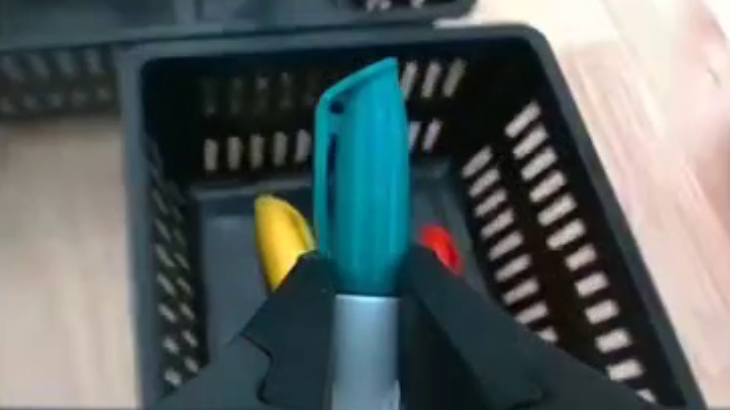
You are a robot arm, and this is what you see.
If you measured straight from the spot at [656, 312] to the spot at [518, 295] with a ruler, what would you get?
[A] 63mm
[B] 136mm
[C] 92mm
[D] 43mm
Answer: [D]
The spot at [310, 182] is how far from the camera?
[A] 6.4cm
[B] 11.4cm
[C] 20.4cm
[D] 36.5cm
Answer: [C]
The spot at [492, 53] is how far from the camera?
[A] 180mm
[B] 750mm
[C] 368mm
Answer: [A]
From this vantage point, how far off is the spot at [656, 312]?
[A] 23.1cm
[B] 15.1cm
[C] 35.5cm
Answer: [B]
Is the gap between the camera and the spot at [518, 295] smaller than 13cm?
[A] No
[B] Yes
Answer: [A]
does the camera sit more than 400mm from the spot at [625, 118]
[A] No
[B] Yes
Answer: [A]
